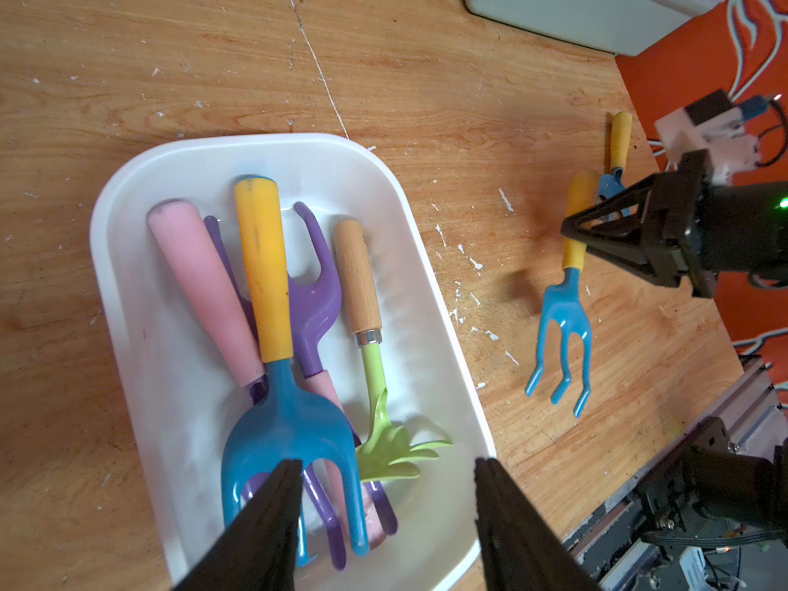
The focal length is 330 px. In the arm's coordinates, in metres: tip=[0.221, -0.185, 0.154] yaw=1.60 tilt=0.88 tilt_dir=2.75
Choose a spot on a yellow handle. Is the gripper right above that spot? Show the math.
Yellow handle: at (256, 191)
Where the gripper would land: (307, 440)
Gap right in the picture ≈ -0.039 m
Gap up in the picture ≈ 0.127 m
Picture right, in the arm's axes = (cos(yaw), sin(yaw)) = (cos(1.60), sin(1.60)) = (-0.029, 1.000)
Picture up, in the arm's axes = (-sin(yaw), cos(yaw)) = (-1.000, -0.029)
Move = gap right × picture right + gap up × picture up = -0.039 × (-0.029, 1.000) + 0.127 × (-1.000, -0.029) = (-0.126, -0.043) m
Target = tip + move = (0.221, -0.185) + (-0.126, -0.043) = (0.095, -0.228) m
Length of the move = √((-0.126)² + (-0.043)²) = 0.133 m
Lined up (within 0.02 m)? 0.133 ≥ 0.02, so no
